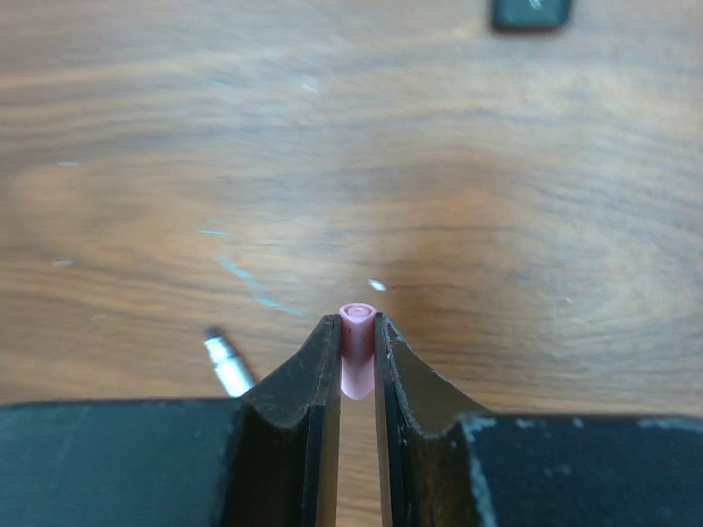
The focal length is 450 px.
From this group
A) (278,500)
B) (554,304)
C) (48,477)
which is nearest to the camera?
(48,477)

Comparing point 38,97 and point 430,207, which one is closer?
point 430,207

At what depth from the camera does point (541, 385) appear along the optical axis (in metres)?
0.17

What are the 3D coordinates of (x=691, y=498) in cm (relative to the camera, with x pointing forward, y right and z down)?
(2.9, 2.3, 1.6)

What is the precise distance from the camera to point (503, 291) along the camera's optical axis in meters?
0.16

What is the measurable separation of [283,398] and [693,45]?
0.16m

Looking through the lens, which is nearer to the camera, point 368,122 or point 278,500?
point 278,500

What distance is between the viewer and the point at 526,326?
0.541ft

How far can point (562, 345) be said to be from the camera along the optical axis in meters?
0.16

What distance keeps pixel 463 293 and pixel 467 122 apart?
0.203ft

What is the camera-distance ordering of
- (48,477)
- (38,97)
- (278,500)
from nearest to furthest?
1. (48,477)
2. (278,500)
3. (38,97)

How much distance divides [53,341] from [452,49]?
0.23 meters

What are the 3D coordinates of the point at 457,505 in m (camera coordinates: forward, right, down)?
(0.038, 0.009, 0.021)

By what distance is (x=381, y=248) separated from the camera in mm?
172

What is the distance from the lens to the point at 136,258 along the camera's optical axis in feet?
0.66

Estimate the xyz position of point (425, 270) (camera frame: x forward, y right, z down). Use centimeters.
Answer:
(17.0, 2.8, 0.3)

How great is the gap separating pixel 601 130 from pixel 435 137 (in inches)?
2.12

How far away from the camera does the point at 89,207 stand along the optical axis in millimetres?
200

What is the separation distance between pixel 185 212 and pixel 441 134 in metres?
0.11

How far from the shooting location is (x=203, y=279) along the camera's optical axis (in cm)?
19.5

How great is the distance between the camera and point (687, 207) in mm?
143

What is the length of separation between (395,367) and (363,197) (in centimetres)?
8.6

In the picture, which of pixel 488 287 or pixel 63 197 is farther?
pixel 63 197
